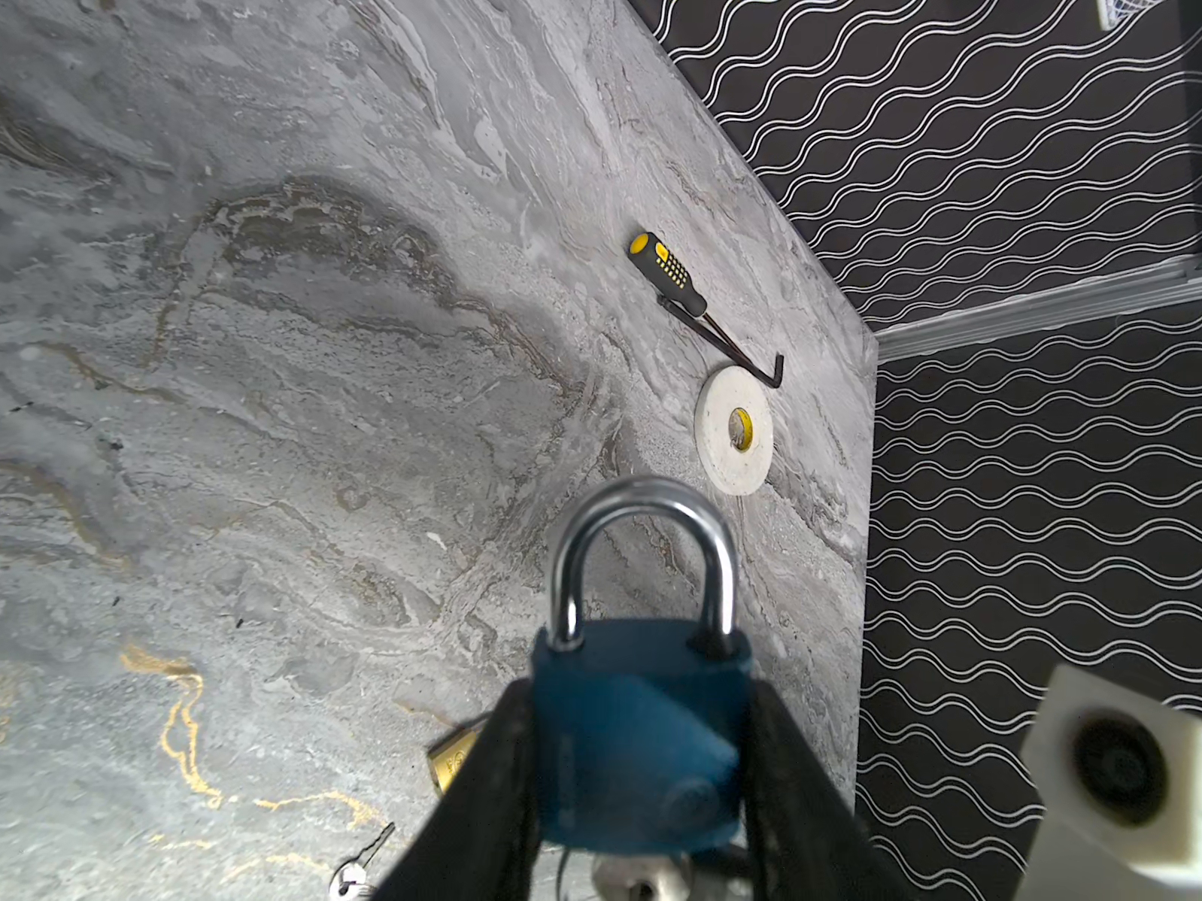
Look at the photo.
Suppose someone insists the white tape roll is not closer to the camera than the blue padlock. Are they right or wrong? Right.
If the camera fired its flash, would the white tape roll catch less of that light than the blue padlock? Yes.
